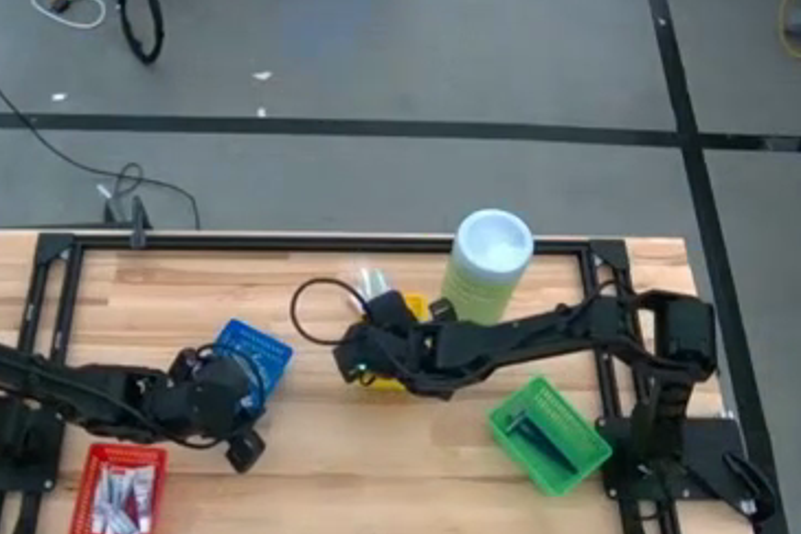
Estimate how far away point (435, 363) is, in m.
0.83
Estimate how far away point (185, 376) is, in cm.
93.3
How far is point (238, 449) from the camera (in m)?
0.88
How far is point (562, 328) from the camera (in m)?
0.73
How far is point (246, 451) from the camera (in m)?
0.87
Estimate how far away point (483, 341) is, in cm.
80.1
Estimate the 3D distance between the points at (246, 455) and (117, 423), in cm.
17.3
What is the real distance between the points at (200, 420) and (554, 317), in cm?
39.9
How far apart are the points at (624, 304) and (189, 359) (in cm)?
53.3
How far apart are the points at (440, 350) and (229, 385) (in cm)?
25.9
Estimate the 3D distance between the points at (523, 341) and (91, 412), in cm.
47.6
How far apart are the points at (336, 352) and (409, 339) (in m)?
0.14
